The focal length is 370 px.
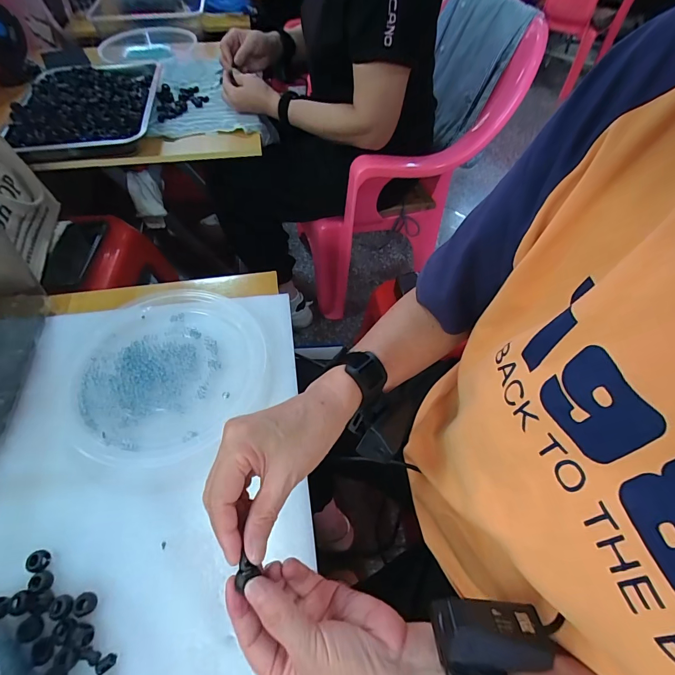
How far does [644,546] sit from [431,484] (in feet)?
0.73

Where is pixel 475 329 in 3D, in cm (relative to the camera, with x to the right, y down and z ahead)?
(13.1, -0.7, 34.9)

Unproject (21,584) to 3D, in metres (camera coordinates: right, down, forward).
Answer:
(-0.291, 0.227, 0.339)

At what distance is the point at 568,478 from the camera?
0.23 meters

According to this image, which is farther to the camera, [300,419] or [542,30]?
[542,30]

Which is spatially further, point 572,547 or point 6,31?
point 6,31

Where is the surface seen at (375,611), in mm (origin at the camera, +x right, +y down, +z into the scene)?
(27, 200, 269)

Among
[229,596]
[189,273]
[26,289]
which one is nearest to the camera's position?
[229,596]

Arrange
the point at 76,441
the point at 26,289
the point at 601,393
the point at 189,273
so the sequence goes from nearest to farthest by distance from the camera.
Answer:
the point at 601,393 → the point at 76,441 → the point at 26,289 → the point at 189,273

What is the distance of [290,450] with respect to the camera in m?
0.27

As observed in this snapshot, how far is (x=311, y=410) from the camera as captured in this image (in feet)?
0.96

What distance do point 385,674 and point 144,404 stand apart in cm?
36.6

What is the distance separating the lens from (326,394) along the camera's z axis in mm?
311

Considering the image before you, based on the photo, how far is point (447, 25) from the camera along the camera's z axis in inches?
35.69

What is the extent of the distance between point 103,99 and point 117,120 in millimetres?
77

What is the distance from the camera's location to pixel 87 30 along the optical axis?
1.12m

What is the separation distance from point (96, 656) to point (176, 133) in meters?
0.80

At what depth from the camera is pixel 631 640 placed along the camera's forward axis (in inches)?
7.87

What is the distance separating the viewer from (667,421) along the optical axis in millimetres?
177

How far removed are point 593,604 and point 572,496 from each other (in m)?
0.06

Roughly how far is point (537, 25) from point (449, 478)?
909 mm

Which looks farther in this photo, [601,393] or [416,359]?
[416,359]

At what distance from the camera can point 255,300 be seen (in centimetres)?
53.8
